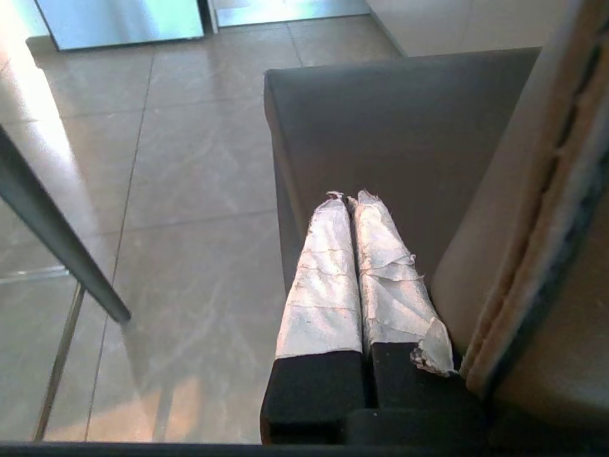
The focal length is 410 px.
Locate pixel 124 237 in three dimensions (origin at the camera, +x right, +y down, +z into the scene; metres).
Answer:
(-0.412, 0.021, 0.950)

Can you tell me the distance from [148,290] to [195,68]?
90.4cm

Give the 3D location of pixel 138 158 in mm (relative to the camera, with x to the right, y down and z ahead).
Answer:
(-452, -192, 1133)

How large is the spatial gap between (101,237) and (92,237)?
0.87 inches

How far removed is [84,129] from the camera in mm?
1215

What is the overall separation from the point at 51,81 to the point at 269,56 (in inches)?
29.25

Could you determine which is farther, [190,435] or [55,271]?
[55,271]

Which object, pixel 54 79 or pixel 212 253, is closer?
pixel 212 253

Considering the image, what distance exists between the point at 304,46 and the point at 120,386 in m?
1.308

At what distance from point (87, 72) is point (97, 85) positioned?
10.8 cm

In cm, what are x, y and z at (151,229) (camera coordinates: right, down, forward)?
(-35.6, 0.2, 96.7)

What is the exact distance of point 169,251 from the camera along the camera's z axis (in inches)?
36.46

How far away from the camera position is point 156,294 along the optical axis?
0.853 metres

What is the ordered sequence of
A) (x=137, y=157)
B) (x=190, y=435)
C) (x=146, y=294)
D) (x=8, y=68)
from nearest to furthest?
1. (x=190, y=435)
2. (x=146, y=294)
3. (x=137, y=157)
4. (x=8, y=68)

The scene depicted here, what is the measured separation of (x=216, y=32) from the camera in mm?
1611

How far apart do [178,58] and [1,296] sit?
1.002 m

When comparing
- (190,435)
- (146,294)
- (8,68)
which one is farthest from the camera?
(8,68)

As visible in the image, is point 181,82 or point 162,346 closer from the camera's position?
point 162,346

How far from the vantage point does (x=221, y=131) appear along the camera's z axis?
1.210 m

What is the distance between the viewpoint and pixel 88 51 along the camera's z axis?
1517 millimetres

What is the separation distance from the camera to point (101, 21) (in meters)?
1.601

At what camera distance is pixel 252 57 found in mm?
1490

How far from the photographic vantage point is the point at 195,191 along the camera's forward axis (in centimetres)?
104.9
